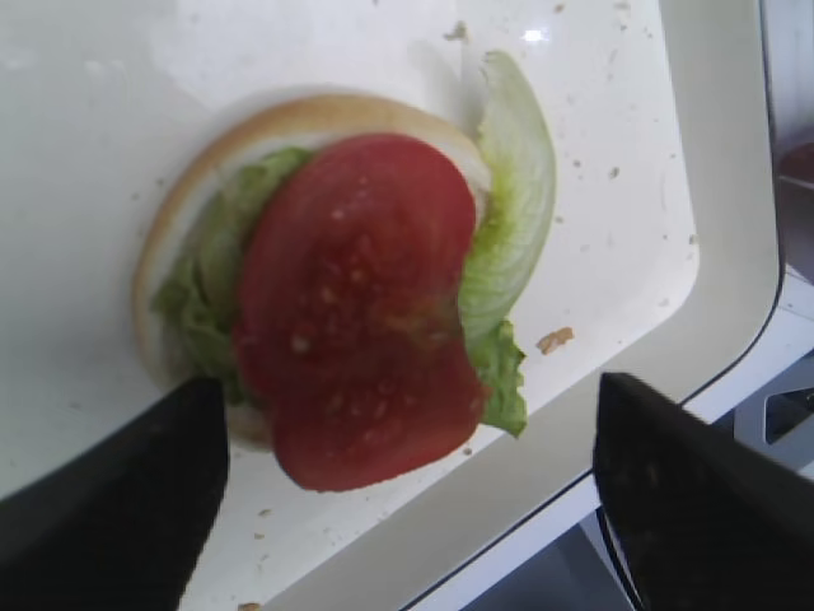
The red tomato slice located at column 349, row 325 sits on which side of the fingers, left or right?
Left

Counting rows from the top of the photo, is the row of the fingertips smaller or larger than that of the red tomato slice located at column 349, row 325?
Larger

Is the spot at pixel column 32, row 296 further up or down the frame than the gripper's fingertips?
Up

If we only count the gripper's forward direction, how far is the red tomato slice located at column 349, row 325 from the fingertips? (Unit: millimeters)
18 mm

